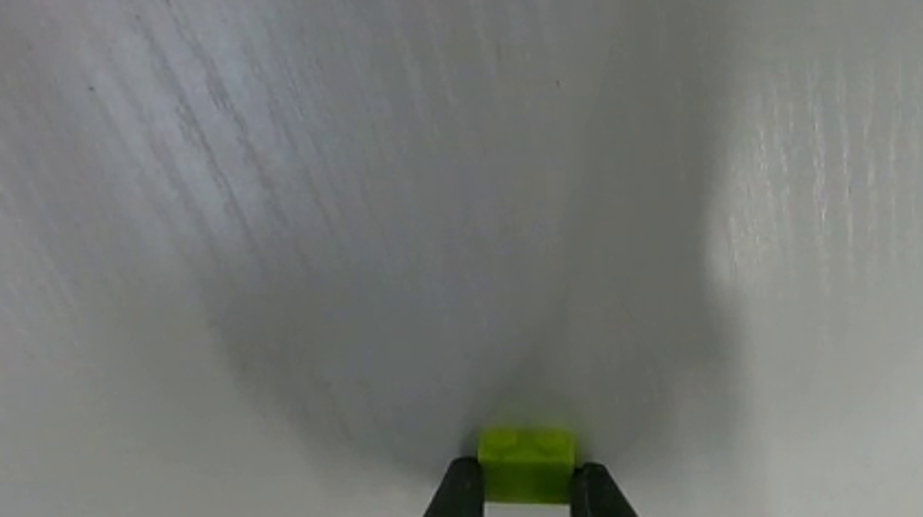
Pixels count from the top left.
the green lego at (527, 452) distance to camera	0.140 m
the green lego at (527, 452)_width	0.015 m
